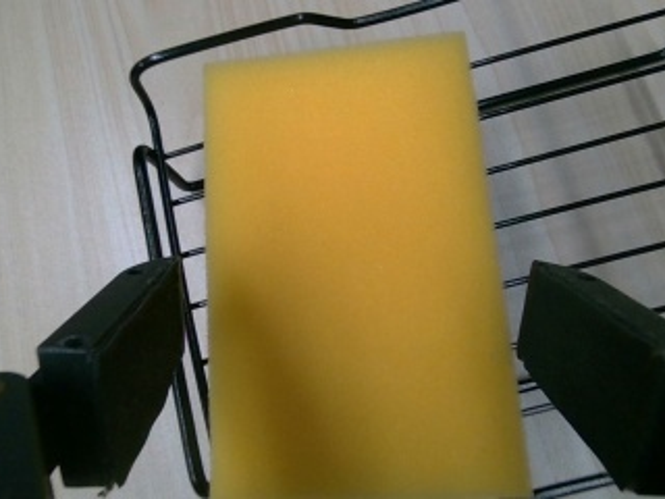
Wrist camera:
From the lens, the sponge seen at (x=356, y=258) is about 10.6 cm away.
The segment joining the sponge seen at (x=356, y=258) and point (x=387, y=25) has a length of 13.0 cm.
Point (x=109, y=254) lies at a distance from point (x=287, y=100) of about 11.2 cm.
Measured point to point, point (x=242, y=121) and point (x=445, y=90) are 5.2 cm apart.
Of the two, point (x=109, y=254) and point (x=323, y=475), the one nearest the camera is point (x=323, y=475).
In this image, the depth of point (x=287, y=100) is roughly 11.5 cm.
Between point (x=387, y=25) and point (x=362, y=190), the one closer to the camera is point (x=362, y=190).
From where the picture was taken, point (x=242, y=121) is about 11.4 cm away.
